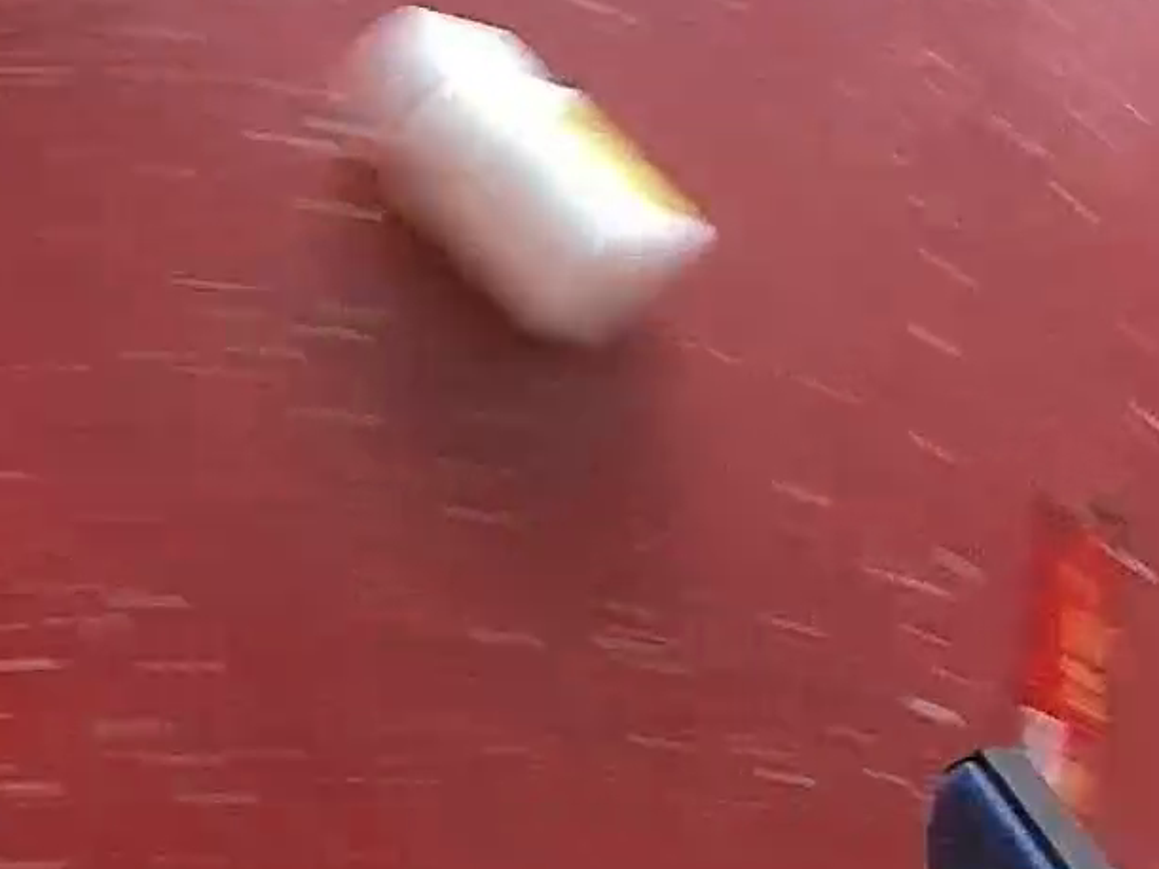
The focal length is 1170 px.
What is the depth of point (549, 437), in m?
0.23
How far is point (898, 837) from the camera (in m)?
0.23
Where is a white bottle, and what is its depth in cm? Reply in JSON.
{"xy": [494, 156], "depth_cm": 20.6}
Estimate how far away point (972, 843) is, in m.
0.10
